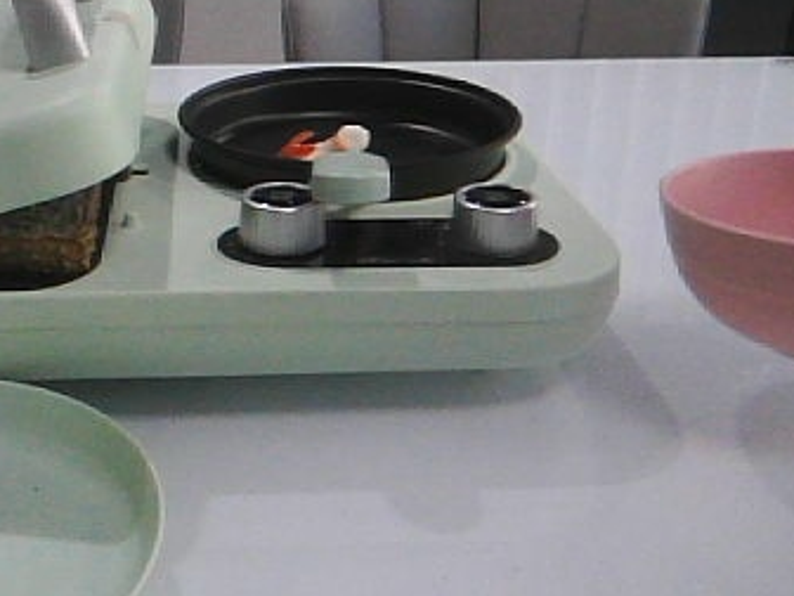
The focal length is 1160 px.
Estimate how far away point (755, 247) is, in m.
0.392
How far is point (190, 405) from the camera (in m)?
0.472
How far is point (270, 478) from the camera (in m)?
0.422
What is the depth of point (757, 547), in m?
0.381
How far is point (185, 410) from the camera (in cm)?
47.0
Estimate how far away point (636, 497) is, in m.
0.409
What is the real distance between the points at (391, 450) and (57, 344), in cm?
13.1
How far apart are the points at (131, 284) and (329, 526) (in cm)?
11.4
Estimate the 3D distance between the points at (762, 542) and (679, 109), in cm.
55.7
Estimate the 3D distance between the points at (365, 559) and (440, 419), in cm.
9.5
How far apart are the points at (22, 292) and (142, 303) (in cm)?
4.4
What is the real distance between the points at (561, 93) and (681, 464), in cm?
52.8
